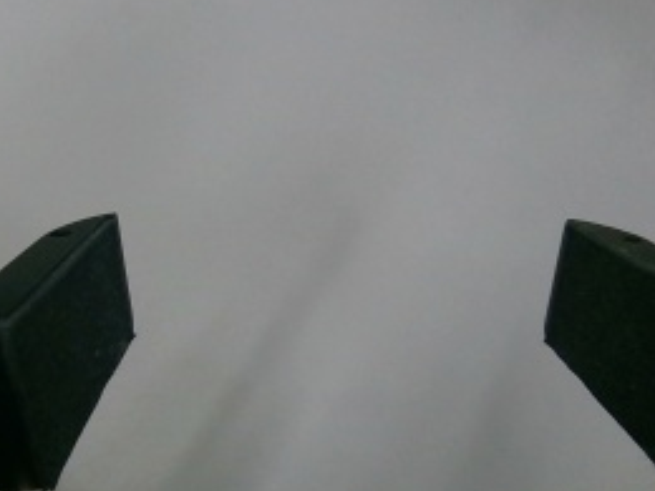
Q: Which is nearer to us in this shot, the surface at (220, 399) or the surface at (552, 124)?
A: surface at (220, 399)
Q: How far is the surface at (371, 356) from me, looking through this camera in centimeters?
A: 18
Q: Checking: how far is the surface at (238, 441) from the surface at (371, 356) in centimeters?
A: 5
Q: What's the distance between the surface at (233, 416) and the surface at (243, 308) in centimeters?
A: 4
